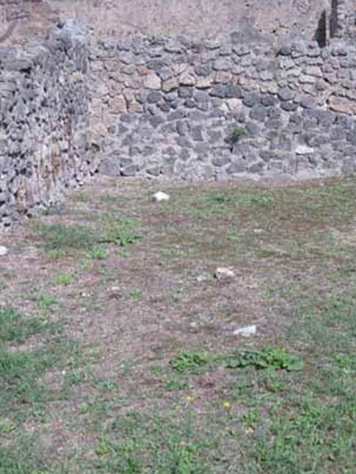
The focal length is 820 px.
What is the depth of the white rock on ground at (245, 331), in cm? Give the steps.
Opposite edges: (233, 334), (257, 328)
Actual size ≈ 14.3 cm
Size in pixels = sqrt((257 - 233)^2 + (334 - 328)^2) = 25 px
Distance = focal length * actual size / size in pixels = 820 * 14.3 / 25 = 469.0 cm
